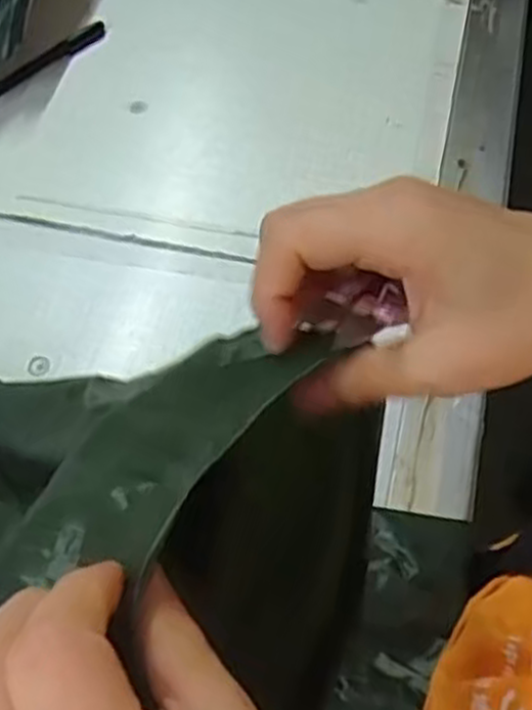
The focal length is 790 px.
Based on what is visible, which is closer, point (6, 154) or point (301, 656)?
point (301, 656)

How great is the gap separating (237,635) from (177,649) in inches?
4.21

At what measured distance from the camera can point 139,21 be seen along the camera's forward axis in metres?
0.661

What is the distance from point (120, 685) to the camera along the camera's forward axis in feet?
0.537

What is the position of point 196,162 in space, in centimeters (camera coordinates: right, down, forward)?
(-5.4, -15.0, 60.2)

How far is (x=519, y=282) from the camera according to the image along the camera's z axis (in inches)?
9.49

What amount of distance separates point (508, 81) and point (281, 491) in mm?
452

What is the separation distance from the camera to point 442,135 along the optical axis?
598mm

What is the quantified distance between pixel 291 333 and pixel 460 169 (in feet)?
1.277

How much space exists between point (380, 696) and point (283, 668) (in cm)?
14.5

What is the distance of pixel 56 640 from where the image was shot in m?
0.164

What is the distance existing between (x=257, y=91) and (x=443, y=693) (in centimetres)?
45.5

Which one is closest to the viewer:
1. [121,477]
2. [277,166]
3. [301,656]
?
[121,477]

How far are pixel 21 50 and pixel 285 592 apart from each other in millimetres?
487

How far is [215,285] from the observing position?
0.550 meters

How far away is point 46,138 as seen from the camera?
61.3 cm

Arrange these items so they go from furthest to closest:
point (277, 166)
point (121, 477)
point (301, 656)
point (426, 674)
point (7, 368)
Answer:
point (277, 166) → point (7, 368) → point (426, 674) → point (301, 656) → point (121, 477)

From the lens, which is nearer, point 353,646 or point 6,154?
point 353,646

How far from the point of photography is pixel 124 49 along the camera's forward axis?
64.9 centimetres

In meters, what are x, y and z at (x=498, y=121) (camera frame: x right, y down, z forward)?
(0.183, -0.183, 0.598)

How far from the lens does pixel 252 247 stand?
560mm

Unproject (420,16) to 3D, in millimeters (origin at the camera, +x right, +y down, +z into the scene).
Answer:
(137, -298, 665)

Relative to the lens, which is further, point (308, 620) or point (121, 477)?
point (308, 620)
